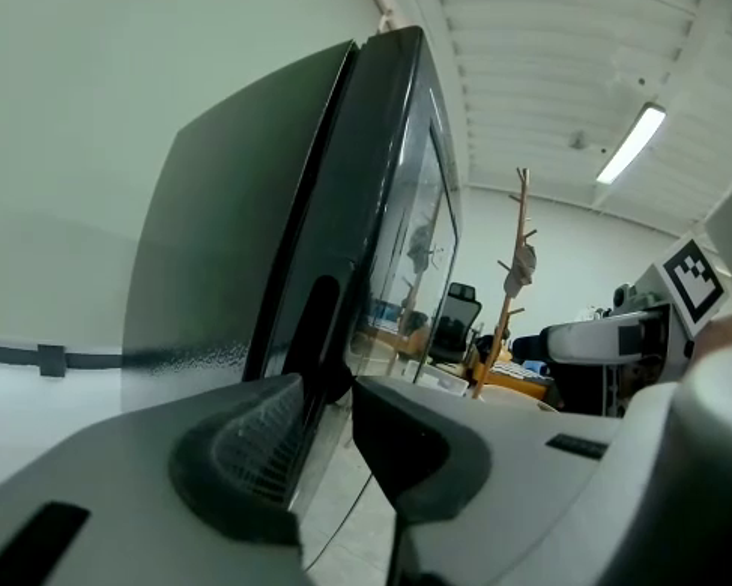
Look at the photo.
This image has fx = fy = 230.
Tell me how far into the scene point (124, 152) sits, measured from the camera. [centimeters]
Approx. 22.8 centimeters.

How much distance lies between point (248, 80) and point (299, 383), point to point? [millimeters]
Approx. 781 millimeters.

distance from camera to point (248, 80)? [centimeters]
Approx. 42.3 centimeters.

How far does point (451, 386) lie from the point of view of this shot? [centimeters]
Approx. 207.5 centimeters.

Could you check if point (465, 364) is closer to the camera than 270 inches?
Yes.

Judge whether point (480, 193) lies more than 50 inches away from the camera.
Yes.

